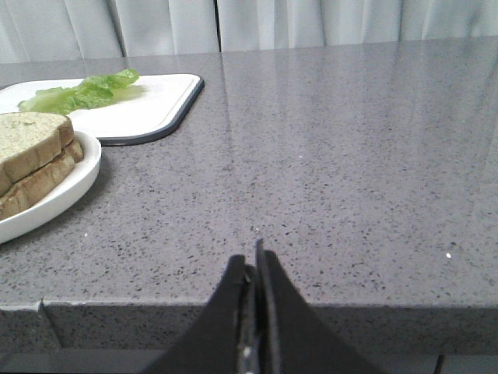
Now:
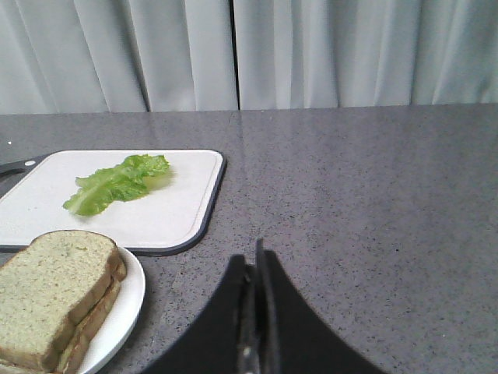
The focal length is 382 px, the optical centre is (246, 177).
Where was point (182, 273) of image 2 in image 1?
[148, 156]
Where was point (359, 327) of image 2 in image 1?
[349, 185]
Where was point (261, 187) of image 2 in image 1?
[240, 98]
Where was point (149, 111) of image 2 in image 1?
[125, 56]
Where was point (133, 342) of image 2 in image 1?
[84, 207]
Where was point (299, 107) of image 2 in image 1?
[284, 47]
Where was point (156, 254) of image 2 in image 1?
[119, 143]
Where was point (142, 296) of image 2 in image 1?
[96, 160]
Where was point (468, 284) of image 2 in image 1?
[471, 150]
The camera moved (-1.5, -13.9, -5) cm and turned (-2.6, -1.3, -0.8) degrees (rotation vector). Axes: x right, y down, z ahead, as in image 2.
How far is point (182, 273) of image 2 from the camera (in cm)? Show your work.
In image 1: (148, 156)
Lens distortion: small
Without the rotation = (148, 156) rotated by (2.6, 1.3, 0.8) degrees = (157, 137)
Disparity in y = 137 - 273 = -136 px
Pixels from centre = 137 - 177 = -40 px
Depth = (focal length * move down - pixels from centre * move ahead) / disparity = (382 * (-13.9) - (-40) * (-5)) / (-136) = (-5309.8 - 200) / (-136) = -5509.8 / (-136) = 40.5 cm
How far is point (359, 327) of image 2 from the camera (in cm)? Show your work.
In image 1: (349, 185)
Lens distortion: small
Without the rotation = (349, 185) rotated by (2.6, 1.3, 0.8) degrees = (358, 169)
Disparity in y = 169 - 327 = -158 px
Pixels from centre = 169 - 177 = -8 px
Depth = (focal length * move down - pixels from centre * move ahead) / disparity = (382 * (-13.9) - (-8) * (-5)) / (-158) = (-5309.8 - 40) / (-158) = -5349.8 / (-158) = 33.9 cm
